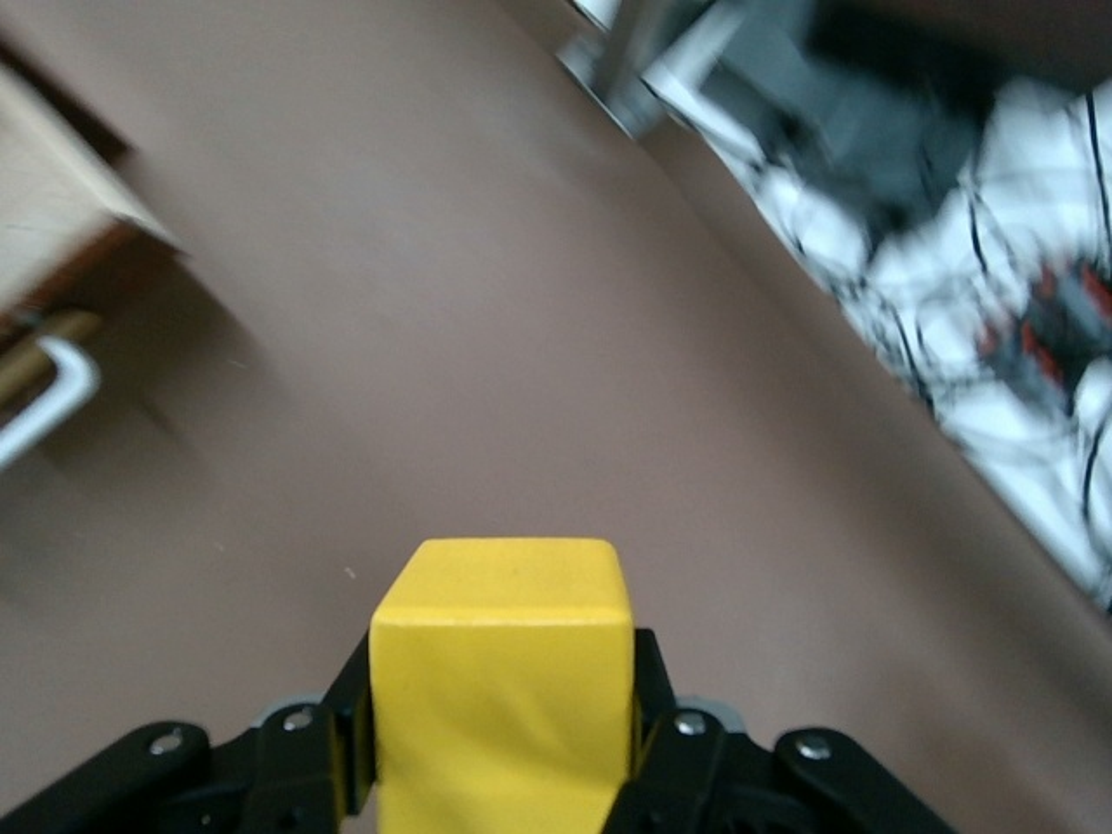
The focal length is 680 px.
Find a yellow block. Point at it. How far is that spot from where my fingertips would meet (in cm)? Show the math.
Where the fingertips would meet: at (516, 664), depth ≈ 16.4 cm
Yellow block: at (499, 635), depth ≈ 12.7 cm
Forward = object depth - fingertip depth = 12.7 - 16.4 = -3.7 cm
Right of the fingertips ≈ -0.1 cm
Down from the fingertips ≈ -1.9 cm
Total distance = √(forward² + right² + down²) = √((-3.7)² + (-0.1)² + (-1.9)²) = 4.2 cm
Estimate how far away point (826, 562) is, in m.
0.590
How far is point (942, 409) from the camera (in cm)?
51.4
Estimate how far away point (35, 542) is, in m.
0.509
